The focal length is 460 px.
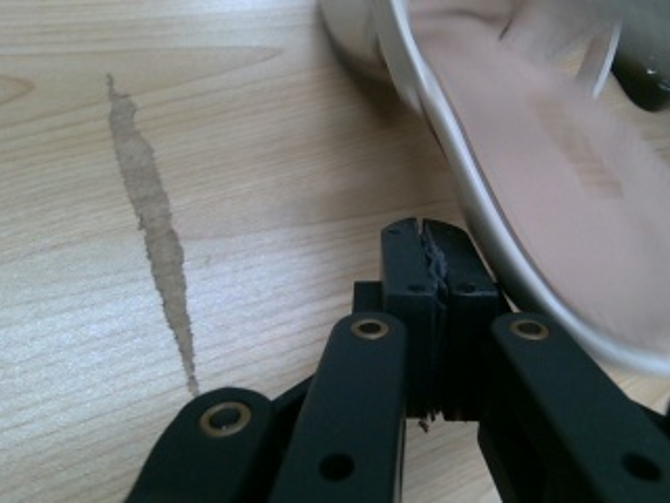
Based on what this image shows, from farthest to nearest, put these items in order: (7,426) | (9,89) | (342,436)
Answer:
(9,89) → (7,426) → (342,436)

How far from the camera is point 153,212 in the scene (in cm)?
12.6

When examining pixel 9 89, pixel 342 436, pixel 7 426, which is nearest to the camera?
pixel 342 436

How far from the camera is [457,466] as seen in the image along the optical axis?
0.120 metres

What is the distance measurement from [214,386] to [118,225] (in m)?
0.049

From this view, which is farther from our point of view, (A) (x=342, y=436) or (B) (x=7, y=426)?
(B) (x=7, y=426)

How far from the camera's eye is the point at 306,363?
0.121m

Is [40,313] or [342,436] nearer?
[342,436]

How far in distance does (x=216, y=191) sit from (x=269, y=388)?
0.056 m

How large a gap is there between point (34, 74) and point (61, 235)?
0.049 m

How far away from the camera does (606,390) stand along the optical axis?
0.057m

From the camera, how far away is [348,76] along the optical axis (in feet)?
0.513

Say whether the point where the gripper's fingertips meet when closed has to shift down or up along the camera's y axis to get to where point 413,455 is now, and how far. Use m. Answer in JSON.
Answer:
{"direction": "down", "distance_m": 0.052}

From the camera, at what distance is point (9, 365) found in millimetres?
107

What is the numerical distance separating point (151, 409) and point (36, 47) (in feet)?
0.348

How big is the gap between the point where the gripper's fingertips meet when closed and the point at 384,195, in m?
0.039

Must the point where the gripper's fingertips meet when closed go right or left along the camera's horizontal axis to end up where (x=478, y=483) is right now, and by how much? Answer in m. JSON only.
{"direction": "right", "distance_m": 0.019}

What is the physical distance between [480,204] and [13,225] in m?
0.112

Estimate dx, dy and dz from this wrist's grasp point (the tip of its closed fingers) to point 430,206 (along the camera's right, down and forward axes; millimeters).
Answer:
(11, -17, 36)

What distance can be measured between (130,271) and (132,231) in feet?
0.036

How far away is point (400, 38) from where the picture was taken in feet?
0.349

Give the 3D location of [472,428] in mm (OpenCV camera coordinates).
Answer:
(39, 50, 124)

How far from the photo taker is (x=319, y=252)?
0.132 metres

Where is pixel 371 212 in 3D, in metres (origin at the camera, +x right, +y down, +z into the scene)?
(0.012, -0.012, 0.140)

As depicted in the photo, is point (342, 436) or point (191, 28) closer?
point (342, 436)

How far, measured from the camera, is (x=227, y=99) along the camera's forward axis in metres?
0.143

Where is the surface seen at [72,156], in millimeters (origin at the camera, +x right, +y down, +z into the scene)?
(-69, -25, 127)
